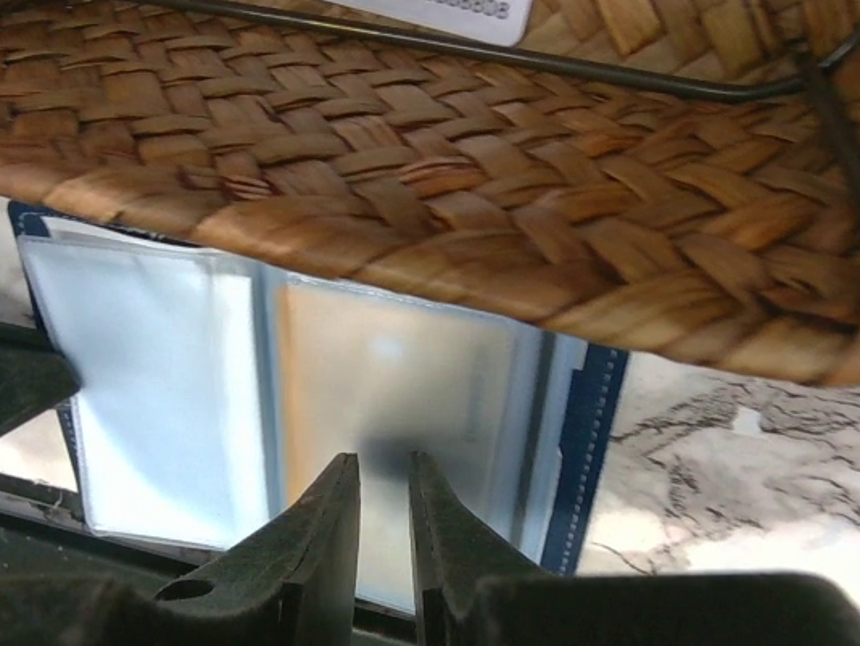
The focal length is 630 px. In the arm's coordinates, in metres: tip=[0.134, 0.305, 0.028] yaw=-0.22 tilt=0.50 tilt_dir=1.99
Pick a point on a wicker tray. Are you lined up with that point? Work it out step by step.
Wicker tray: at (609, 213)
Where the gripper would land: (398, 443)
Error right in the picture: about 0.044 m
Error up in the picture: about 0.070 m
Picture right, in the arm's axes = (cos(yaw), sin(yaw)) = (cos(-0.22), sin(-0.22)) = (0.976, -0.218)
Picture up, in the arm's axes = (-sin(yaw), cos(yaw)) = (0.218, 0.976)
Move = error right * picture right + error up * picture up = 0.044 * (0.976, -0.218) + 0.070 * (0.218, 0.976) = (0.058, 0.059) m
New position = tip + move = (0.134, 0.305) + (0.058, 0.059) = (0.192, 0.364) m
Length of the move = sqrt(0.058^2 + 0.059^2) = 0.083 m
Lined up (within 0.02 m)? 0.083 >= 0.02, so no
